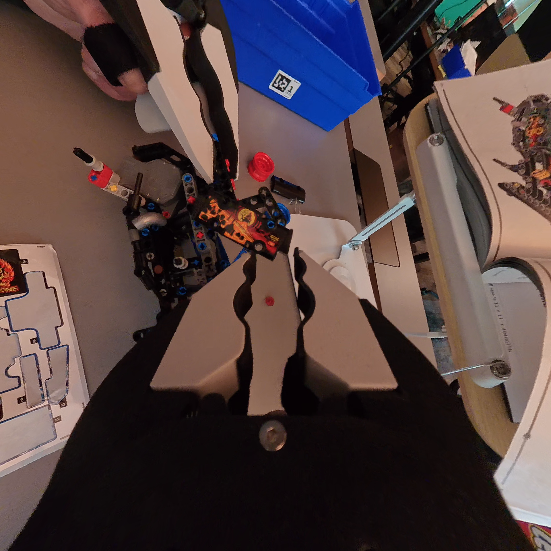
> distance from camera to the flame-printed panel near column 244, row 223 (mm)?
roughly 143 millimetres
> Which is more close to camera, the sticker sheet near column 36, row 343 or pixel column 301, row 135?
the sticker sheet near column 36, row 343
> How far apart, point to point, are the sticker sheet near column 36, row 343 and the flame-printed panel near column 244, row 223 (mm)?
roughly 169 millimetres
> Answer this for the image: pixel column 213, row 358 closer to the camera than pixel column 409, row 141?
yes
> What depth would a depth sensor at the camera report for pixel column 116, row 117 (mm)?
roughly 230 millimetres
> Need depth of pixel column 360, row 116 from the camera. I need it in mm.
roughly 547 millimetres
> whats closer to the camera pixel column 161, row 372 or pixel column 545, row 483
pixel column 161, row 372
